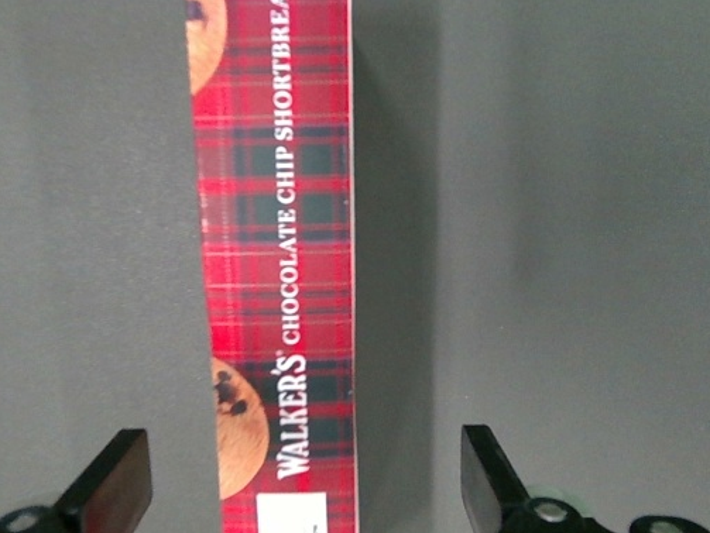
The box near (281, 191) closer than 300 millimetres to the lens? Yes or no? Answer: Yes
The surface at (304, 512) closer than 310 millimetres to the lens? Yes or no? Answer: Yes
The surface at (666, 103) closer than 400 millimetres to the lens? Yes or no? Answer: Yes
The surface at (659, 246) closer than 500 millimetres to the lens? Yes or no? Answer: Yes
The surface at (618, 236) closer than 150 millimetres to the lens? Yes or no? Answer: No
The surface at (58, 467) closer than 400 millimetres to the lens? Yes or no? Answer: Yes
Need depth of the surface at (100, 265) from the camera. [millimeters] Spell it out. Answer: Two hundred thirty-three millimetres
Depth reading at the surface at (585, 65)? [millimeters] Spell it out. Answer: Two hundred eighteen millimetres
